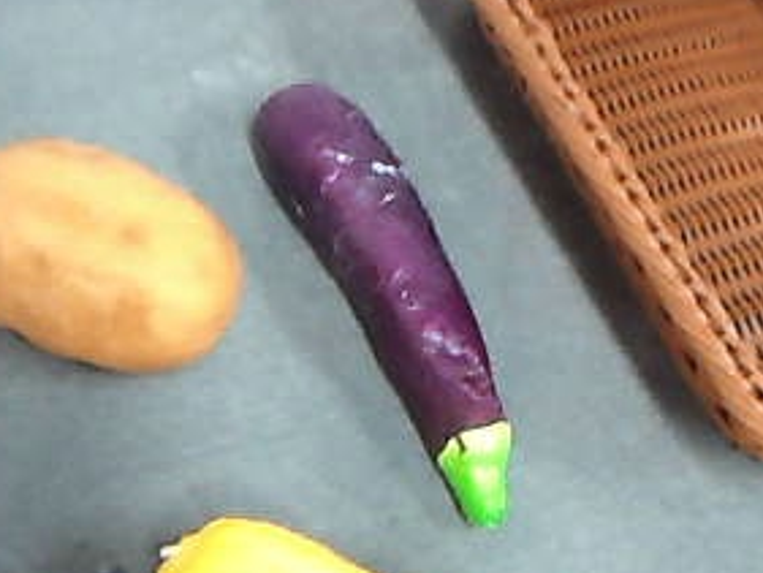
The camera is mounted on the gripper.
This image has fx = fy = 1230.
[request] To bring the potato located at 55,243 to the purple eggplant located at 327,164, is the motion to the right or to the left in the image?
[reply] right
[request] Is the purple eggplant located at 327,164 narrow enough for fingers limited to a 6 centimetres opening?
[reply] Yes
